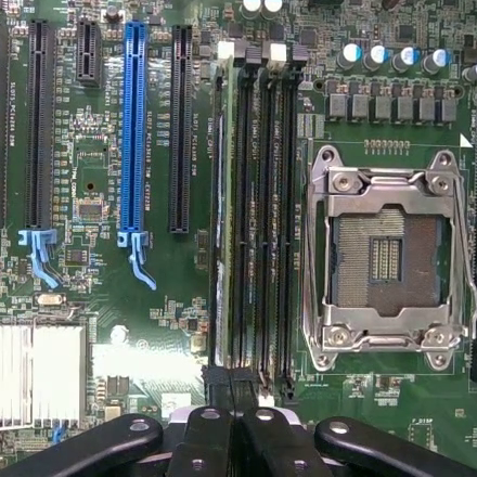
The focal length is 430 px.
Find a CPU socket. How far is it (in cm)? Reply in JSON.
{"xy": [387, 265], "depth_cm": 19.8}
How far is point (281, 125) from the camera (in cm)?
19.6
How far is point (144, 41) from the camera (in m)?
0.186
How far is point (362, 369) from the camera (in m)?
0.200
